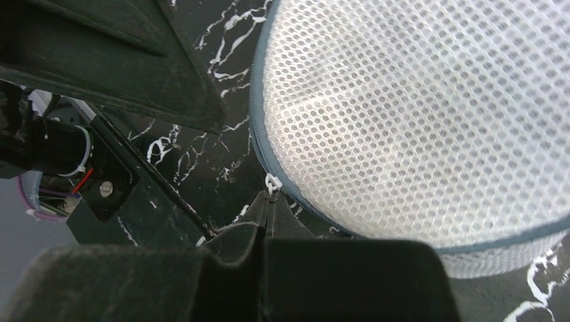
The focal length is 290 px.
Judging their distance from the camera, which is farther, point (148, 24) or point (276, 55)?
point (276, 55)

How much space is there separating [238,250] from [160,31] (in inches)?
3.19

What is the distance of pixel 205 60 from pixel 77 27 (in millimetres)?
253

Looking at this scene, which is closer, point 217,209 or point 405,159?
point 405,159

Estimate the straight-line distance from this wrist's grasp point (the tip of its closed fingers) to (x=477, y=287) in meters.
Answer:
0.168

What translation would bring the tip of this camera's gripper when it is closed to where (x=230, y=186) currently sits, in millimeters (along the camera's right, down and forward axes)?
(-47, 4, 140)

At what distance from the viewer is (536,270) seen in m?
0.194

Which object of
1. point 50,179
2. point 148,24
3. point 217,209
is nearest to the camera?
point 148,24

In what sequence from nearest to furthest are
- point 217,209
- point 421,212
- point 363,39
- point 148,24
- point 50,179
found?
point 148,24
point 421,212
point 363,39
point 217,209
point 50,179

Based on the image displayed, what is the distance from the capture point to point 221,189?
293mm

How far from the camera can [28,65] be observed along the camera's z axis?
8.7cm

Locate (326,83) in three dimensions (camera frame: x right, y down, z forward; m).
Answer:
(0.020, -0.040, 0.145)

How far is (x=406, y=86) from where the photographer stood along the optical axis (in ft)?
0.437

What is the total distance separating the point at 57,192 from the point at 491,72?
47.5 centimetres

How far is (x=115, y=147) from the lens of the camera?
0.357 meters

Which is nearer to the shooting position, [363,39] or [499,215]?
[499,215]

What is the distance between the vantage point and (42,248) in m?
0.373

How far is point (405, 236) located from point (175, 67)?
112 millimetres

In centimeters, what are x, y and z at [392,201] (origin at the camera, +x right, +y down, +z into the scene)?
(4.7, 1.6, 12.6)

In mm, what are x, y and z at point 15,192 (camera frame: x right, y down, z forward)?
(-387, 41, 412)

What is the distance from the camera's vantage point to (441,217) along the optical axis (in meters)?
0.117

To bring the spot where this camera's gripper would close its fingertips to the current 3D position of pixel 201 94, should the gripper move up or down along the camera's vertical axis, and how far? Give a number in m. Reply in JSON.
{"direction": "up", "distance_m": 0.045}

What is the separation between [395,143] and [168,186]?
25.9 centimetres

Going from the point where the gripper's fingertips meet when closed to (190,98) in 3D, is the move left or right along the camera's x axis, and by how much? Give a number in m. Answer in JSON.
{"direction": "left", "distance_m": 0.029}

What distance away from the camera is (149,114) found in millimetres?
108

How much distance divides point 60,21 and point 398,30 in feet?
0.437

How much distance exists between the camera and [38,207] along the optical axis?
38.7 centimetres
